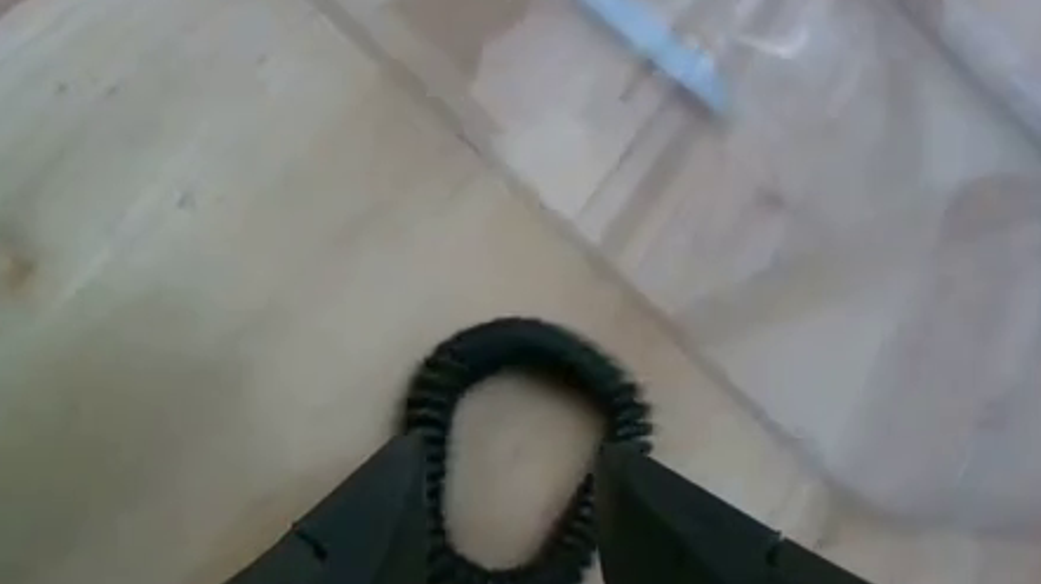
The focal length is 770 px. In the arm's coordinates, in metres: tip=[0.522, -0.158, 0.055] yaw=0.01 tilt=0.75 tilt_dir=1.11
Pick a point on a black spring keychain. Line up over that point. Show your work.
Black spring keychain: at (505, 472)
Going straight down, the gripper lands at: (446, 493)
Gap right in the image: about 0.011 m
Gap up in the image: about 0.004 m
Image right, in the arm's axes = (cos(yaw), sin(yaw)) = (cos(0.01), sin(0.01)) = (1.000, 0.010)
Image up, in the arm's axes = (-sin(yaw), cos(yaw)) = (-0.010, 1.000)
Move = gap right * image right + gap up * image up = 0.011 * (1.000, 0.010) + 0.004 * (-0.010, 1.000) = (0.011, 0.004) m
Goal = tip + move = (0.522, -0.158) + (0.011, 0.004) = (0.533, -0.154) m
Distance to move = sqrt(0.011^2 + 0.004^2) = 0.012 m
Lined up already (within 0.02 m)? 0.012 < 0.02, so yes
